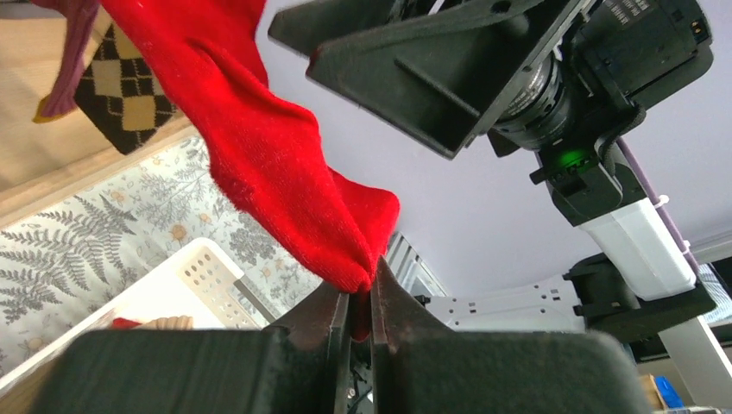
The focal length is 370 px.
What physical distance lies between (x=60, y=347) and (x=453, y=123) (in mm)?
334

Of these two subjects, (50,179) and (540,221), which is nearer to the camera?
(50,179)

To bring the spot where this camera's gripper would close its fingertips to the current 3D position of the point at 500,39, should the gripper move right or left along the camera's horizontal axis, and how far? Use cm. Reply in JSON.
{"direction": "right", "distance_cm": 6.1}

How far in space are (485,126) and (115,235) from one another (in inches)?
17.01

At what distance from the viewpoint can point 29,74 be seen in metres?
0.433

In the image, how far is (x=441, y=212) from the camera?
0.818m

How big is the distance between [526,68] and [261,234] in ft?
1.602

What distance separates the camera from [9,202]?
0.328m

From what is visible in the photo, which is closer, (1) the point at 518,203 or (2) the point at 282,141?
(2) the point at 282,141

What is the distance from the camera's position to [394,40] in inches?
5.63

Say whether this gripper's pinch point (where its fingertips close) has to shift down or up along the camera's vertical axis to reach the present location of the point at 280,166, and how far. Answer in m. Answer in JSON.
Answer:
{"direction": "up", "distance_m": 0.032}

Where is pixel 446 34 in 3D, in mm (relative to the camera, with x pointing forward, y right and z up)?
(153, 33, 73)

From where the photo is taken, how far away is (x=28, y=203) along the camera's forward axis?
0.348m

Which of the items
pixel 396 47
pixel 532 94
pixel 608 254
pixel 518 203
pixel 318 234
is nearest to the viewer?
pixel 318 234

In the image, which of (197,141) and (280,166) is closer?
(280,166)

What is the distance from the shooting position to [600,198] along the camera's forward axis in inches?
10.63

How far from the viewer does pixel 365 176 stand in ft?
2.715

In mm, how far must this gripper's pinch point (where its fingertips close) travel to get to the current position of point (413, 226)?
717

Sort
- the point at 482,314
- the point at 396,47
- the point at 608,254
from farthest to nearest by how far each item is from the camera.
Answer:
1. the point at 482,314
2. the point at 608,254
3. the point at 396,47

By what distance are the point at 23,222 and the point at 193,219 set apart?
17.4 cm

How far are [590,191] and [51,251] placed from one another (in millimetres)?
499

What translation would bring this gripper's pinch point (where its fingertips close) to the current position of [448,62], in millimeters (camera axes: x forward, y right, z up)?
(10, 37, 83)

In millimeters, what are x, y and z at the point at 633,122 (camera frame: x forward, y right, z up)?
(240, 174, 58)

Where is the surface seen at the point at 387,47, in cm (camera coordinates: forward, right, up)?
(14.5, 0.8, 6.4)

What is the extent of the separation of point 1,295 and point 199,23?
14.87 inches

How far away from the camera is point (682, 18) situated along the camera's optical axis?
7.78 inches

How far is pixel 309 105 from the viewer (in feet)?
2.574
